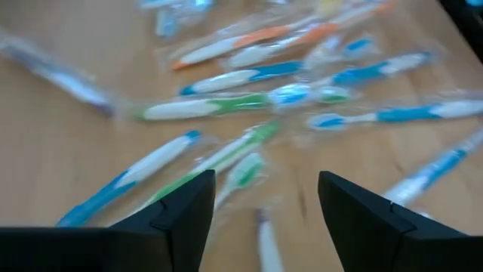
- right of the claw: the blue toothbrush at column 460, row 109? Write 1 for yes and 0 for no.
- 1
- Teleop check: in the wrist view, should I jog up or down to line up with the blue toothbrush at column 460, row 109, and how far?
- Up by 0.2 in
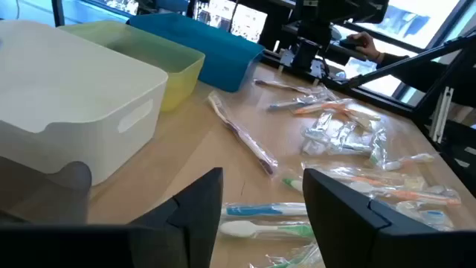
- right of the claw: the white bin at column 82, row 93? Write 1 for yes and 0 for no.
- 0
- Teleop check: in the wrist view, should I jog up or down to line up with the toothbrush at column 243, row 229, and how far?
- Down by 4.0 in
